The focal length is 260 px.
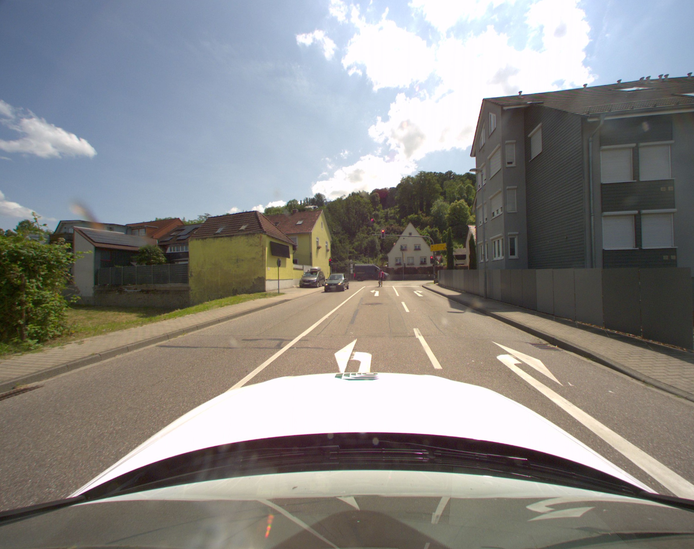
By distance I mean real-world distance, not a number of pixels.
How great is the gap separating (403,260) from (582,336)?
43.8 meters

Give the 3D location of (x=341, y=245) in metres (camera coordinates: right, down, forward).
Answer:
(-1.46, -7.27, 66.91)

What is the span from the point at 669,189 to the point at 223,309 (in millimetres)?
18008

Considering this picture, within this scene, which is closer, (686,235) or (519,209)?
(686,235)

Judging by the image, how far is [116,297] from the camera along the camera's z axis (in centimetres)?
2804

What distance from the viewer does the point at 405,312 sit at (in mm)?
9709

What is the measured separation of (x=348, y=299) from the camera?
14413 millimetres

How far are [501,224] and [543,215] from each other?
2418 millimetres

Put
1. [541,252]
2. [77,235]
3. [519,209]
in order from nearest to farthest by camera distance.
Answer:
[541,252] < [519,209] < [77,235]

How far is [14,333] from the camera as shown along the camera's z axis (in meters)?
5.41

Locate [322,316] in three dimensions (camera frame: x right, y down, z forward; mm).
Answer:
(-863, 1443, 9241)

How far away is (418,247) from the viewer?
206ft

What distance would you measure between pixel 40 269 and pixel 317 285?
65.2ft

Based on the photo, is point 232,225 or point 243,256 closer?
point 243,256

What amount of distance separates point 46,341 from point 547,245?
18.1 m

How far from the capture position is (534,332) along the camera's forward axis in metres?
6.41

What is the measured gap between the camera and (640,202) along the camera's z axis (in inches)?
394

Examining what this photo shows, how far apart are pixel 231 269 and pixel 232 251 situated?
1.47m

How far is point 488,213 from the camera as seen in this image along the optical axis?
1739 cm

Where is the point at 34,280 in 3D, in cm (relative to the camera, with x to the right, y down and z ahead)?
(-661, 12, 570)

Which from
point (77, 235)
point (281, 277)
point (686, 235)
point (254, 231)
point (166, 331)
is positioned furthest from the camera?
point (77, 235)

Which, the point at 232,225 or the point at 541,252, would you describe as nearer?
the point at 541,252

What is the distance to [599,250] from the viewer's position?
33.7 feet
